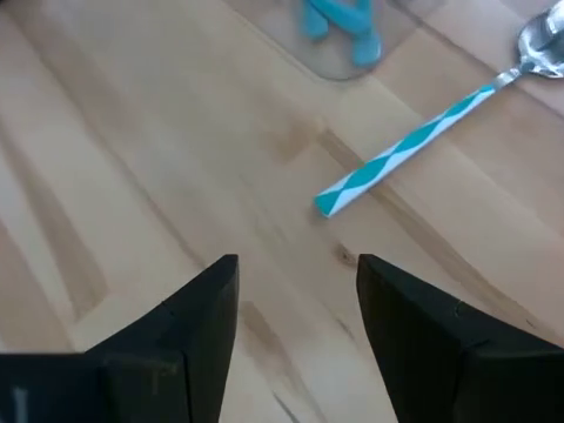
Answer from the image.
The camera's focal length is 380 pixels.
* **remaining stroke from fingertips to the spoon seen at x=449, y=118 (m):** 0.125
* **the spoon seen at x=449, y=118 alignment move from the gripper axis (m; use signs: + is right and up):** +0.091, +0.028
